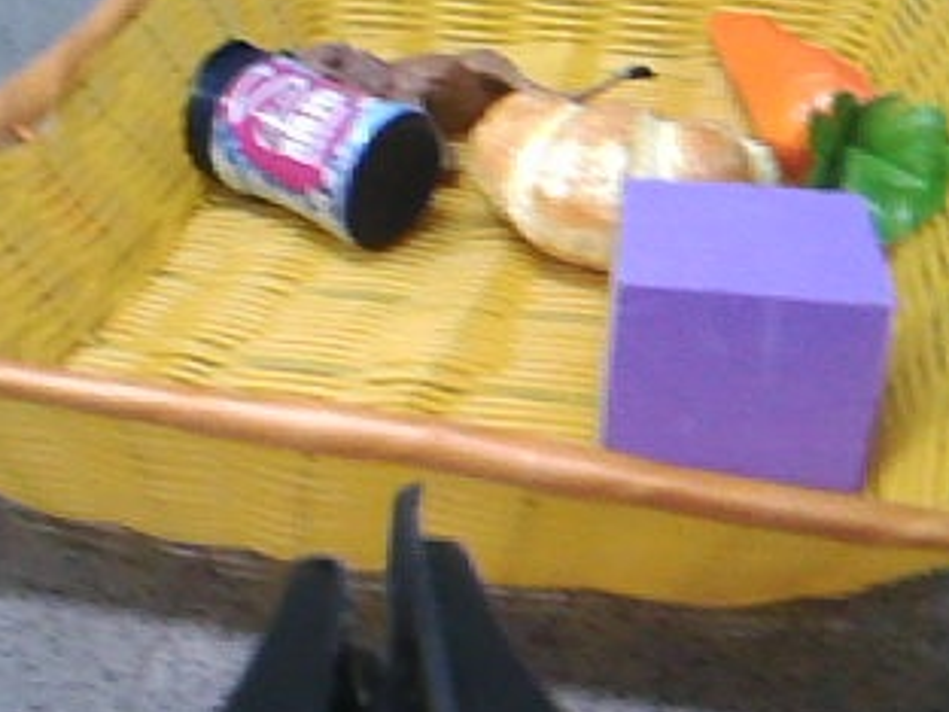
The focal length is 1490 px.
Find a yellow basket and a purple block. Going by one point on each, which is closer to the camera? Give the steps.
Yellow basket: at (89, 330), depth ~ 42.9 cm
Purple block: at (749, 290), depth ~ 33.1 cm
Depths: 33.1 < 42.9
Answer: purple block
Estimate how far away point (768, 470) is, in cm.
34.6
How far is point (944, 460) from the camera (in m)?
0.33
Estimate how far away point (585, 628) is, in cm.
34.1
